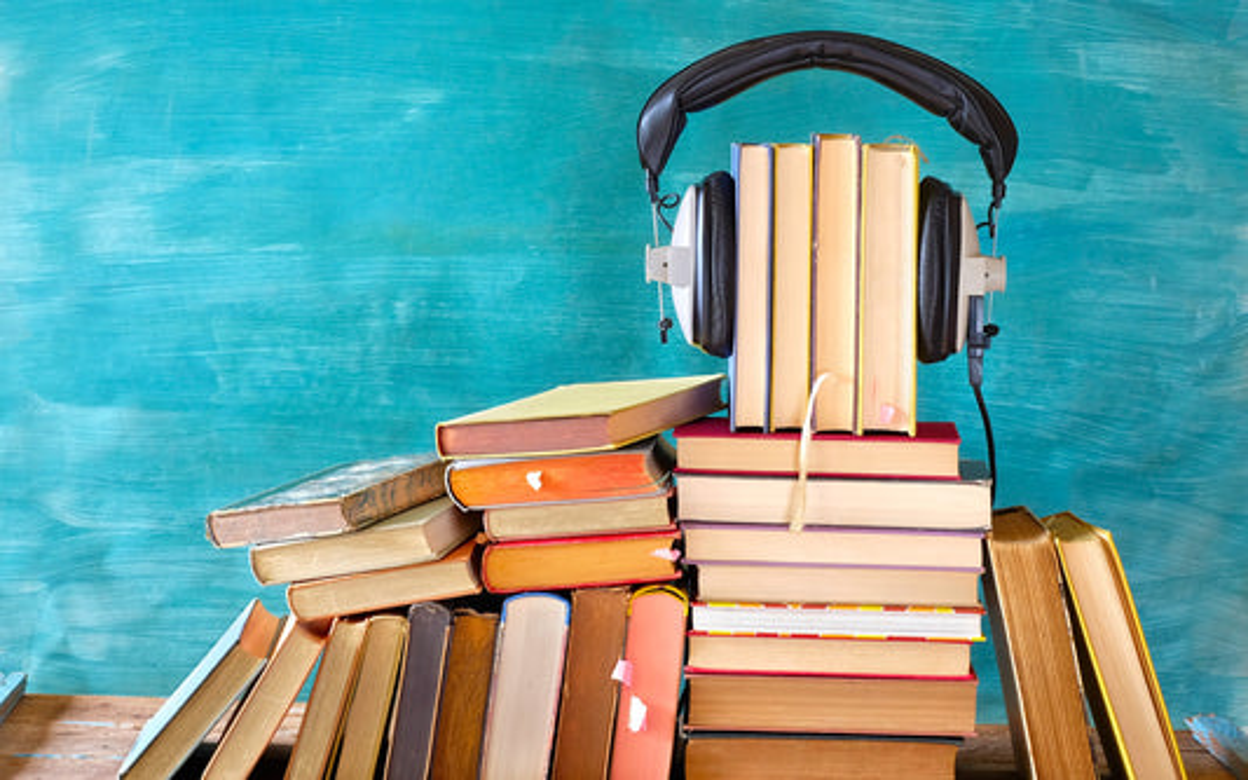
How much length does the thick book at (839, 500) have? -> approx. 0.180 m
How long is the brown book at (837, 279), measured along its longest visible side? -> approx. 0.171 m
How wide does the stacked book pile at (830, 600) measure? -> approx. 0.192 m
How far apart are the stacked book pile at (830, 600) and the brown book at (837, 279) in real space, point to point? -> approx. 0.187 m
width of the headphones? -> approx. 0.201 m
